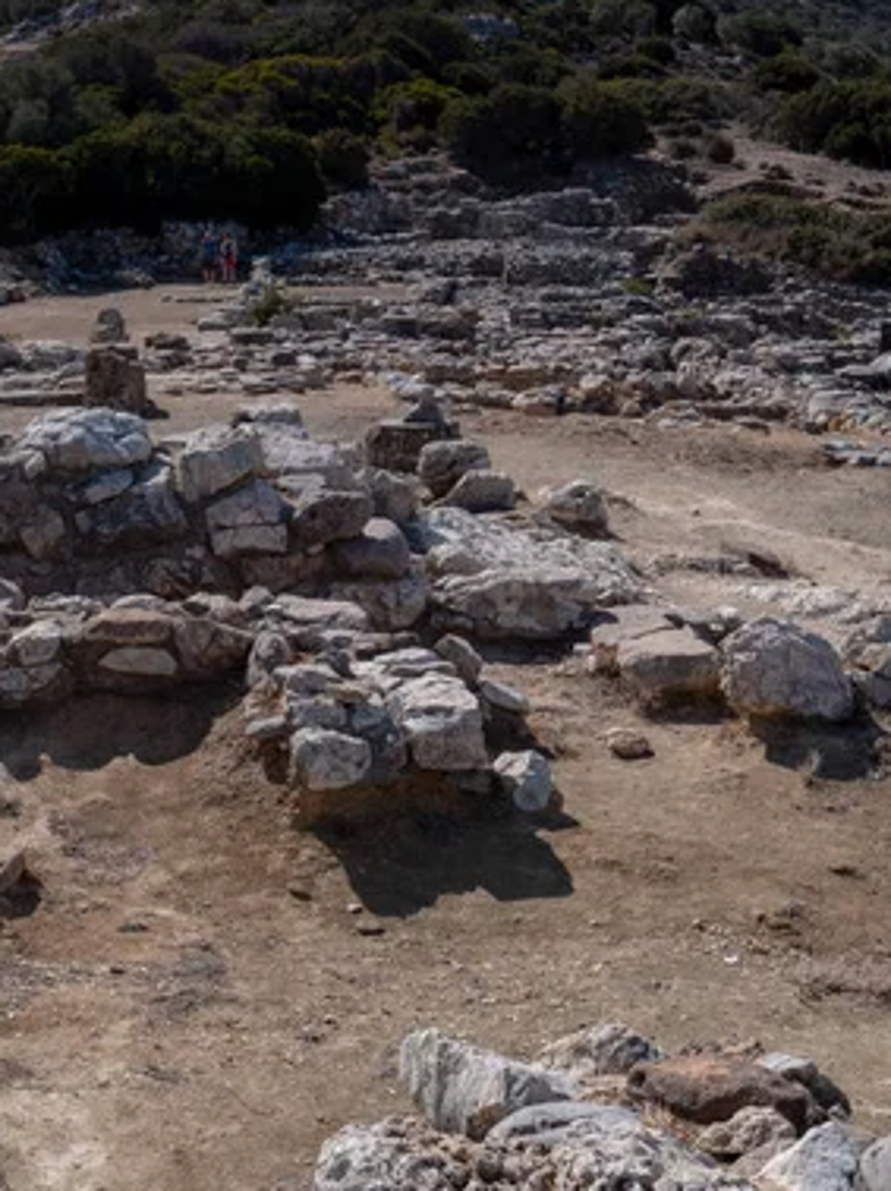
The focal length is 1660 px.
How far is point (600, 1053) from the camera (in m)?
4.834
